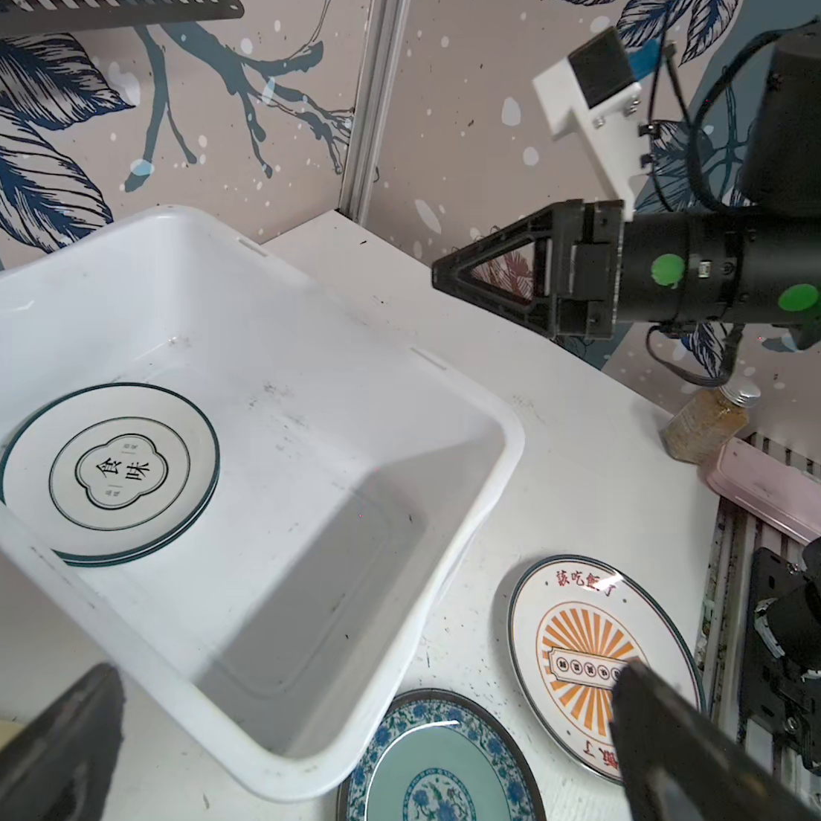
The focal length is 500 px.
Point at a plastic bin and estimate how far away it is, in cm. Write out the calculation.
Location: (262, 623)
Endpoints: (53, 600), (338, 303)
Span in pixels = √((338 − 53)² + (600 − 303)²) = 412 px
Real span ≈ 30.9 cm
Distance from the camera = focal length × real span ÷ span in pixels = 500 × 30.9 ÷ 412 = 37.5 cm
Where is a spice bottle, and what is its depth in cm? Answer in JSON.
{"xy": [713, 416], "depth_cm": 60.4}
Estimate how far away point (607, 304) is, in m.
0.26
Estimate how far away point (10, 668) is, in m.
0.36
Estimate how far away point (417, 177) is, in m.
0.83
